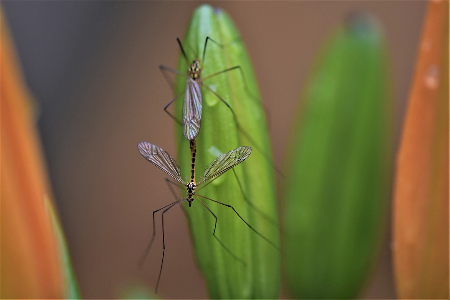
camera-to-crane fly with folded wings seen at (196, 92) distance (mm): 126
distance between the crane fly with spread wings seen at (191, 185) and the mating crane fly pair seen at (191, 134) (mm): 9
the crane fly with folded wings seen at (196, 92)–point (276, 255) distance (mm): 34
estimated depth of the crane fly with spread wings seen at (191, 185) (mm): 121
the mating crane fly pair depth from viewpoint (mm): 119
